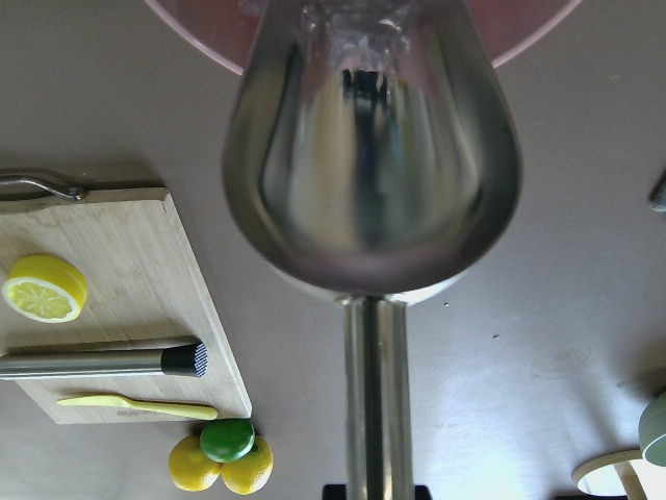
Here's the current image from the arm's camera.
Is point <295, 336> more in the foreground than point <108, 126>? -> No.
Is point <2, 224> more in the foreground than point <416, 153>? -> No.
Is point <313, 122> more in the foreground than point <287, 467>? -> Yes.
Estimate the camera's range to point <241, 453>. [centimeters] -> Roughly 56.7 cm from the viewpoint.
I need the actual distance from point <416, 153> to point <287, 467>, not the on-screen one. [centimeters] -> Around 68.1 cm, point to point.
